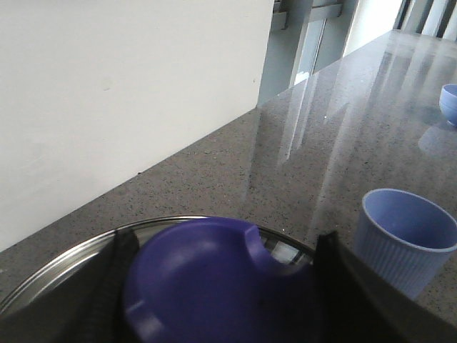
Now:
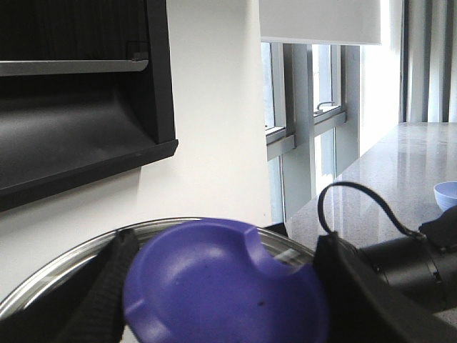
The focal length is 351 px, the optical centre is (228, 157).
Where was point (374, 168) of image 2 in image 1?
[369, 65]
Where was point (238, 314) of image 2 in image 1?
moved
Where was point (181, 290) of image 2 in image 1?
moved
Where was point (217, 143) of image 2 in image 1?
out of view
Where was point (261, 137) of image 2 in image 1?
out of view
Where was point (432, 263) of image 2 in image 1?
out of view
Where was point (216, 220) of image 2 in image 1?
moved
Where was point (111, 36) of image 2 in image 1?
out of view
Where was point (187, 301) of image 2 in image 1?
moved
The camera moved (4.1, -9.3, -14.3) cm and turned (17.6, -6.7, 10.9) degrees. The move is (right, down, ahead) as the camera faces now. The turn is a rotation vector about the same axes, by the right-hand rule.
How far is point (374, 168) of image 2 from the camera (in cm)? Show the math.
Same point in image 1: (369, 65)
Lens distortion: small
With the camera's turn undone = (369, 65) rotated by (-17.6, 6.7, -10.9) degrees = (401, 144)
Disparity in x = 401 - 374 = 27 px
Pixels from centre = 401 - 228 = 173 px
Depth = (focal length * move right - pixels from centre * move ahead) / disparity = (351 * 4.1 - 173 * (-14.3)) / 27 = (1439.1 - (-2473.9)) / 27 = 3913 / 27 = 144.9 cm
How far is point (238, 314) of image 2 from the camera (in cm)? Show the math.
Same point in image 1: it moved, so can't triangulate
Estimated depth: about 9.2 cm
